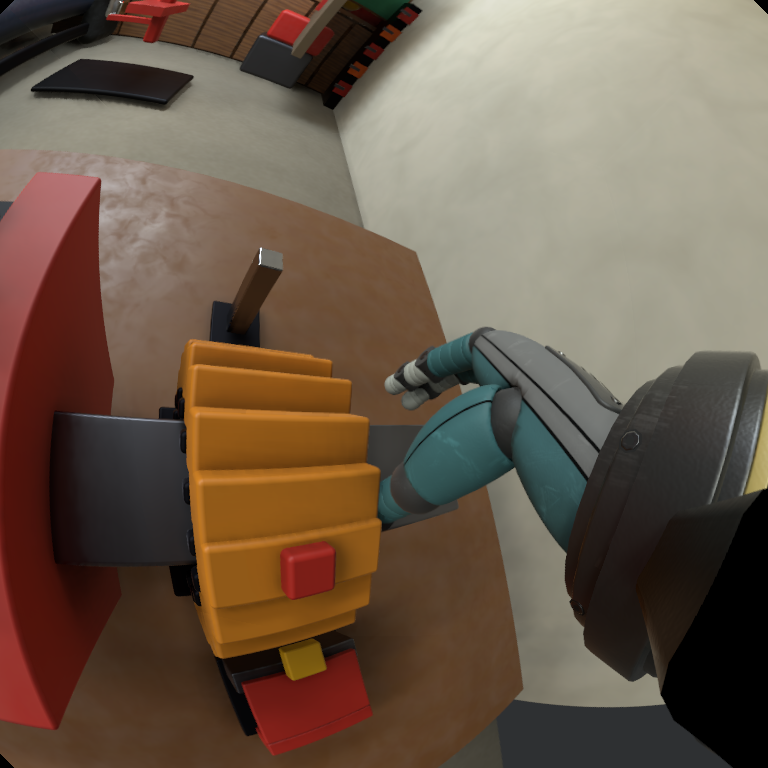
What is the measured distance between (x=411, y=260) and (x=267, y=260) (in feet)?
1.545

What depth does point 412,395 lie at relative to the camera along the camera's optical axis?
0.182 m

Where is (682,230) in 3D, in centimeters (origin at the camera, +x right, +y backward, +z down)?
(101.5, -66.3, -52.2)

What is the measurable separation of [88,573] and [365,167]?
284.4 cm

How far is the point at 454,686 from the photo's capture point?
0.996 feet

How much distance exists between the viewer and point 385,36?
6.941 ft

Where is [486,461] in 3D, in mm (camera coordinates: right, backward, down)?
(26, -76, 19)

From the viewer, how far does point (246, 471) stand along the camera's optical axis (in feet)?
0.269

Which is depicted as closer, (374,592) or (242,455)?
(242,455)

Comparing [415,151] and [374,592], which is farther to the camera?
[415,151]

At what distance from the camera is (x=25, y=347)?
0.047 m

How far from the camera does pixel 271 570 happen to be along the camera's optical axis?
77 millimetres

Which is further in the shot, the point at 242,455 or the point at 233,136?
the point at 233,136

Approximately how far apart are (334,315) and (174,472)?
378 millimetres

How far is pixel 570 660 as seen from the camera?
0.786 m

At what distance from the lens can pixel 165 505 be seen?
91mm

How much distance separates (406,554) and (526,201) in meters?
1.429

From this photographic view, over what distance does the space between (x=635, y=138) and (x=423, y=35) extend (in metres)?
2.711

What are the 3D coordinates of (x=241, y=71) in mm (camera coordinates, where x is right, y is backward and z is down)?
(-1689, -2237, -3705)

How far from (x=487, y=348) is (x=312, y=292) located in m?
0.389

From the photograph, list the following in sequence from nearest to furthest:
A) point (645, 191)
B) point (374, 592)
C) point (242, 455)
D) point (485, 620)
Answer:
point (242, 455), point (374, 592), point (485, 620), point (645, 191)

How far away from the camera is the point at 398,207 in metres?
1.852

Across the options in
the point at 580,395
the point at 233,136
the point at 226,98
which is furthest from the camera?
the point at 226,98
